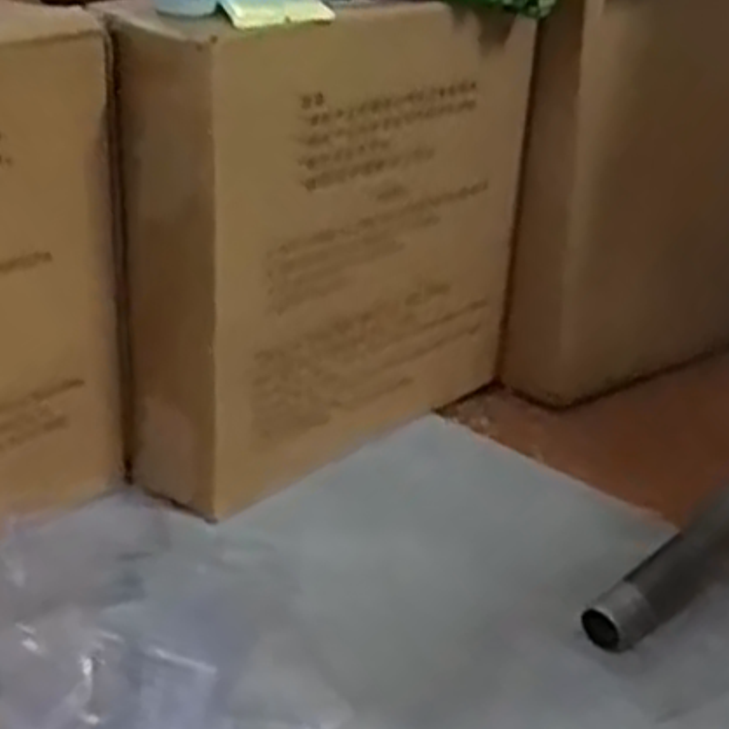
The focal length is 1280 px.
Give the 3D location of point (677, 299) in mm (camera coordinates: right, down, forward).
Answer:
(234, -49, 963)

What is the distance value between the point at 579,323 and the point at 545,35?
19.8 centimetres

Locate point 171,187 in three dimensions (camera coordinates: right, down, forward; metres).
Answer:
(-0.100, -0.092, 0.660)

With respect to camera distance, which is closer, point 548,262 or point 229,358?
point 229,358

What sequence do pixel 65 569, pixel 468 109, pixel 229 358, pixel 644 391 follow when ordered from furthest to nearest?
1. pixel 644 391
2. pixel 468 109
3. pixel 229 358
4. pixel 65 569

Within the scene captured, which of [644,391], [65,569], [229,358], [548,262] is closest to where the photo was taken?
[65,569]

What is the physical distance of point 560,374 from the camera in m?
0.904

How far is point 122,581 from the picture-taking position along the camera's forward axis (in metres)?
0.626

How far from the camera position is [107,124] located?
2.167ft

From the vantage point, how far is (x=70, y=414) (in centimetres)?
69.9

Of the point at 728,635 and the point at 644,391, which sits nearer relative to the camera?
the point at 728,635

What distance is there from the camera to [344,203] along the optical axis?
725mm

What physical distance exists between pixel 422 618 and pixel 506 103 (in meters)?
0.335

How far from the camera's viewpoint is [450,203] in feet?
2.648

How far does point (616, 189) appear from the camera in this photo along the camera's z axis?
2.845 ft

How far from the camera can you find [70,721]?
51.7cm

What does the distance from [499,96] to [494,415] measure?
0.227 meters

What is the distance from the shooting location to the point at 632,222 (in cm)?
89.2

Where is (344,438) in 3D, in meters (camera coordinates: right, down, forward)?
(-0.012, 0.045, 0.786)

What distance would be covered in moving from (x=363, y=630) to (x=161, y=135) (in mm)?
271

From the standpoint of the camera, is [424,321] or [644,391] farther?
[644,391]

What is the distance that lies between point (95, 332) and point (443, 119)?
24.5 cm

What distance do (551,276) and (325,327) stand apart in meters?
0.192
